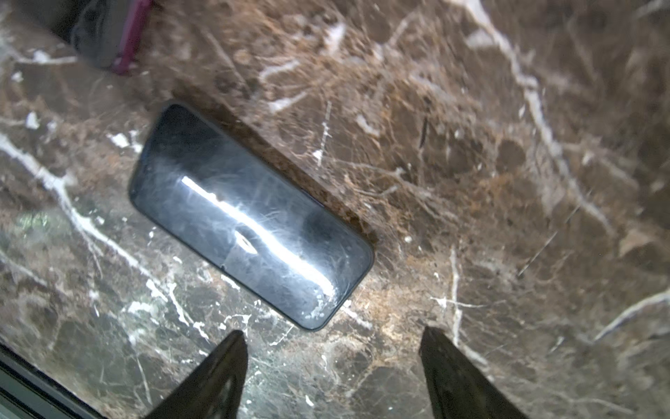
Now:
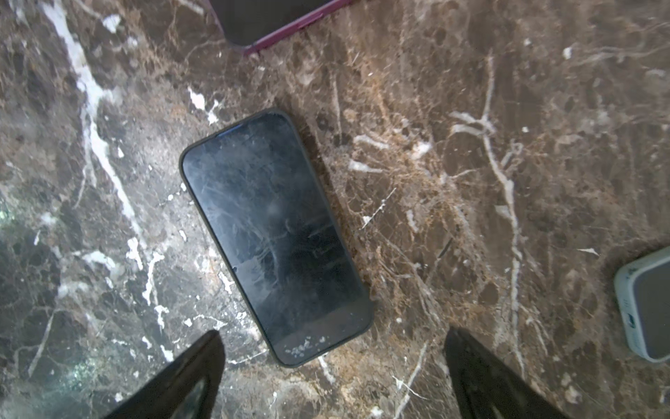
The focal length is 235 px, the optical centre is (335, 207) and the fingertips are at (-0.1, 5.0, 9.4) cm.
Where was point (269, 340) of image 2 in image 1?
[287, 314]
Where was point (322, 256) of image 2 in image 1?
[288, 215]
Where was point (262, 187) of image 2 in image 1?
[200, 182]
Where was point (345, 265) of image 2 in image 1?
[314, 214]
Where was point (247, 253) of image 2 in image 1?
[224, 248]
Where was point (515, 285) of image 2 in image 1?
[544, 124]
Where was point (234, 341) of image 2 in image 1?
[265, 326]
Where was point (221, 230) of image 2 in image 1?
[193, 240]
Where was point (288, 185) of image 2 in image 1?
[219, 167]
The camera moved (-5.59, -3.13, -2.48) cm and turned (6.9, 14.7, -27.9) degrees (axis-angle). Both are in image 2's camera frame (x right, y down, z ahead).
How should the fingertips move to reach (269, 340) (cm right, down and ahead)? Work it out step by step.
In image 1: (287, 314)
Lens distortion: small
Corrected for the turn = (287, 314) rotated by (-6.9, -14.7, 27.9) degrees = (153, 307)
Parallax in x = 153 - 269 = -116 px
Pixels from centre = 153 - 335 = -182 px
Depth = (focal length · move right - pixels from centre · move ahead) / parallax = (235 · (-5.59) - (-182) · (-2.48)) / (-116) = (-1313.65 - 451.36) / (-116) = -1765.01 / (-116) = 15.2 cm
Right of the camera ≈ -4.2 cm
Down from the camera ≈ 8.1 cm
From the fingertips = (right, down, depth) - fingertips = (-4.2, 8.1, 15.2) - (-0.1, 5.0, 9.4) = (-4.1, 3.1, 5.8) cm
Is that point where the fingertips would close? no
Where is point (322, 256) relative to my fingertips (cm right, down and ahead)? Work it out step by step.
In image 1: (288, 215)
Lens distortion: small
Corrected for the turn = (288, 215) rotated by (-6.9, -14.7, 27.9) degrees = (217, 204)
Parallax in x = 217 - 322 = -105 px
Pixels from centre = 217 - 335 = -118 px
Depth = (focal length · move right - pixels from centre · move ahead) / parallax = (235 · (-5.59) - (-118) · (-2.48)) / (-105) = (-1313.65 - 292.64) / (-105) = -1606.29 / (-105) = 15.3 cm
Right of the camera ≈ -0.8 cm
Down from the camera ≈ 2.9 cm
From the fingertips = (right, down, depth) - fingertips = (-0.8, 2.9, 15.3) - (-0.1, 5.0, 9.4) = (-0.7, -2.1, 5.9) cm
Is that point where the fingertips would close? no
